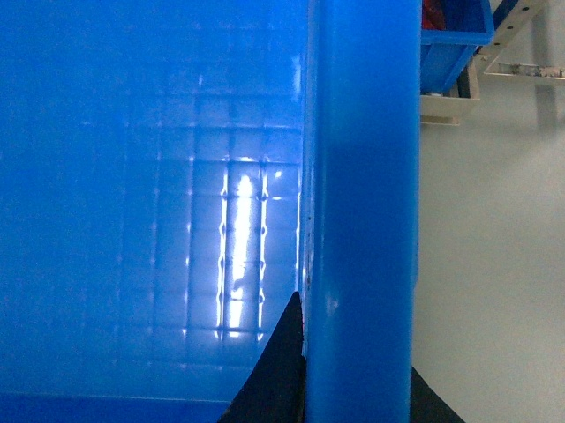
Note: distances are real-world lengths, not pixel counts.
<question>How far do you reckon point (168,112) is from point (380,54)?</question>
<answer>about 18.8 cm</answer>
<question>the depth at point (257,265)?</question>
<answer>about 22.5 cm</answer>
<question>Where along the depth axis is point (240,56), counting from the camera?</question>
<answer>about 23.0 cm</answer>
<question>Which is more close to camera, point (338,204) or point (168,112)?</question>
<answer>point (338,204)</answer>
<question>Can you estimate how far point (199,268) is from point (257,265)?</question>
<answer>about 3.6 cm</answer>
